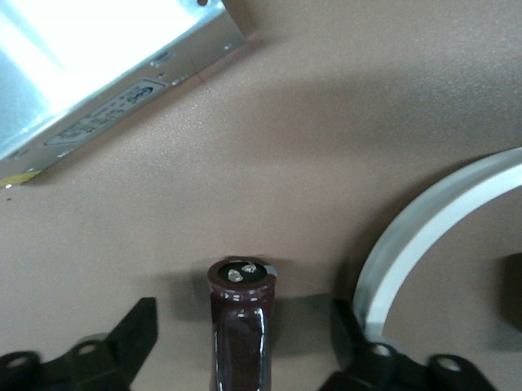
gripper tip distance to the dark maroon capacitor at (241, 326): 3.7 cm
